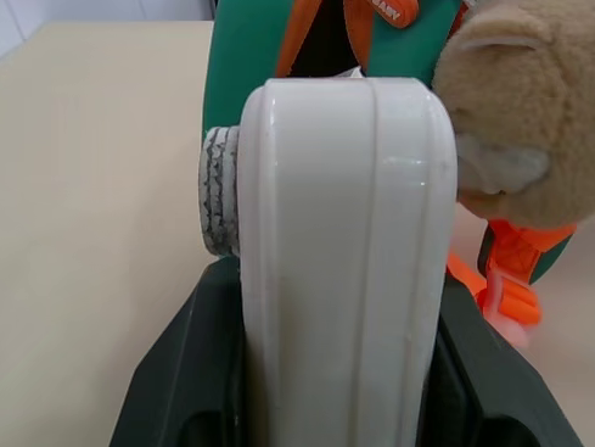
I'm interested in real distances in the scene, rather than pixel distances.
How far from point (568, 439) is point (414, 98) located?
4.6 centimetres

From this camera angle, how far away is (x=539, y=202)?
0.131 m

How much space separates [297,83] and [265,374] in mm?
39

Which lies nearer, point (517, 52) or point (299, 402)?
point (299, 402)

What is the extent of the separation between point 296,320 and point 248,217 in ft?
0.047

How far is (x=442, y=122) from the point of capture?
0.205 ft

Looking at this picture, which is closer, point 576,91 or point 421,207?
point 421,207

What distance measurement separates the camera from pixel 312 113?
61 mm

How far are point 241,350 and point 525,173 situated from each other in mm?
97

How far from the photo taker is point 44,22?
2.247 ft

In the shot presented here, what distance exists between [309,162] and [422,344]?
0.027 meters

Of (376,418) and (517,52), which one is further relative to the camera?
(517,52)

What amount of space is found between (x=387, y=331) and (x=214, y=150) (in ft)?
0.121

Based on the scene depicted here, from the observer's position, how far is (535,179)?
0.127 metres

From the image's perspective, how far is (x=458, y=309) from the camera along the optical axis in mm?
69

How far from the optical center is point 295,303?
60mm

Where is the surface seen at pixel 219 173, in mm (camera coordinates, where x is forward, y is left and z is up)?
(72, 12, 7)

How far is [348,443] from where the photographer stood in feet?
0.208

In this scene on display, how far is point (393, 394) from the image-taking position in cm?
6.2

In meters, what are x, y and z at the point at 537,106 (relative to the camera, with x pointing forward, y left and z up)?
(0.124, -0.061, 0.030)

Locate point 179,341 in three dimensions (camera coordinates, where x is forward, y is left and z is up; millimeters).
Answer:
(63, 16, -16)
